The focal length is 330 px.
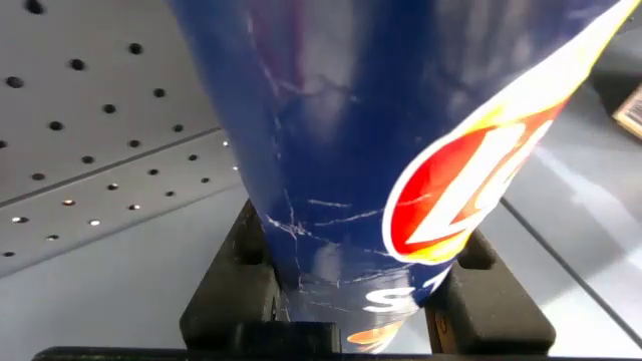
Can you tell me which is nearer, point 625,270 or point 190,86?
point 190,86

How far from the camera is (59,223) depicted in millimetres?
193

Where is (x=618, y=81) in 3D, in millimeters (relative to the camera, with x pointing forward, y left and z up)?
(313, -279, 103)

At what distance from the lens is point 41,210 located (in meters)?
0.18

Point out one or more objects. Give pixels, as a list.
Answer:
- can [341,150]

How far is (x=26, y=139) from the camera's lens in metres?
0.15

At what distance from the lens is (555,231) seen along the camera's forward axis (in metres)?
0.23

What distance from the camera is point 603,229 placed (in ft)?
0.75

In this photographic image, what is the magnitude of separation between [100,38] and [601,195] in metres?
0.32

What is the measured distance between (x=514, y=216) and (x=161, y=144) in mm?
231

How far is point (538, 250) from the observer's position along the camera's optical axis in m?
0.22

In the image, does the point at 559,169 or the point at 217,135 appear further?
the point at 559,169

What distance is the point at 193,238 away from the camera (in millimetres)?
225

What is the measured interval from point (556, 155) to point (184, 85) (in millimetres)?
271

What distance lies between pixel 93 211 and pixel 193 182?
2.24 inches

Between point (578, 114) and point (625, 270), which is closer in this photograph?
point (625, 270)

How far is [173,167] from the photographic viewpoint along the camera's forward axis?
20.2cm

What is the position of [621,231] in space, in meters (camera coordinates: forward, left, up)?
(0.227, -0.203, -0.026)
